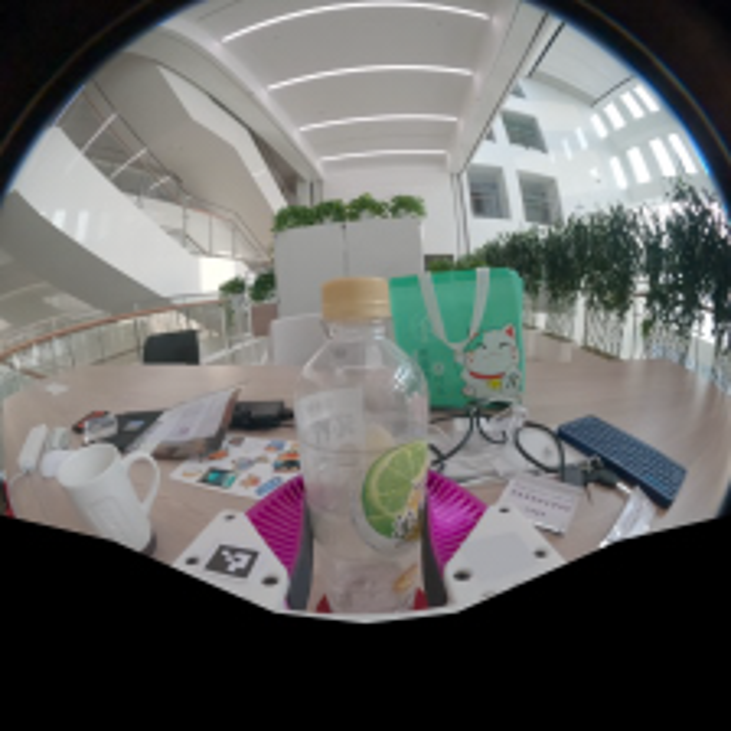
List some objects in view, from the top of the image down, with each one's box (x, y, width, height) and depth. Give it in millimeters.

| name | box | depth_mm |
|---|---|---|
| green potted plant | [346, 193, 42, 29] | 2701 |
| green potted plant | [388, 196, 40, 23] | 2655 |
| green potted plant | [313, 199, 33, 26] | 2720 |
| green potted plant | [271, 206, 46, 26] | 2739 |
| green potted plant | [542, 219, 45, 120] | 2395 |
| green tote bag | [388, 268, 137, 140] | 466 |
| green potted plant | [251, 271, 26, 32] | 3079 |
| green potted plant | [219, 274, 29, 52] | 3091 |
| white chair | [271, 313, 55, 53] | 995 |
| black chair | [144, 330, 55, 36] | 1384 |
| black power adapter | [228, 401, 66, 30] | 484 |
| sticker sheet | [170, 434, 130, 65] | 369 |
| white paper card | [499, 473, 82, 62] | 228 |

